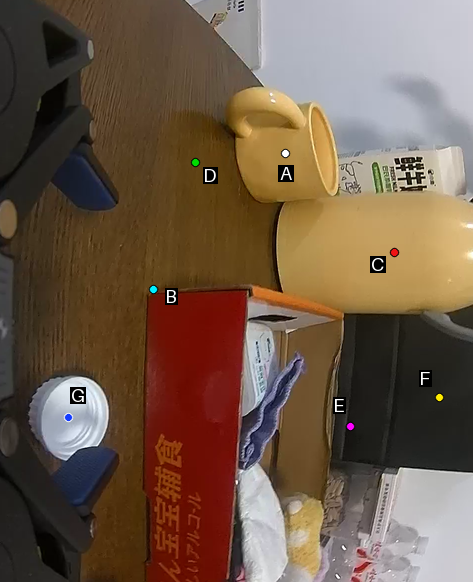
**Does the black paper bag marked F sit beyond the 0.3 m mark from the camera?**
yes

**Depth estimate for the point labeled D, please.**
approximately 0.281 m

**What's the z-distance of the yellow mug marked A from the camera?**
approximately 0.316 m

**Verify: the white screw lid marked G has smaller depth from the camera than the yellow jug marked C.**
yes

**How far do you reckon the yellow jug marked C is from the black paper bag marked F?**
approximately 0.231 m

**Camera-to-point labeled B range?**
approximately 0.235 m

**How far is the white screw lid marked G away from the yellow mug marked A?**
approximately 0.273 m

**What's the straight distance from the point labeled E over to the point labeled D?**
approximately 0.401 m

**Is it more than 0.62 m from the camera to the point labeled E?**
no

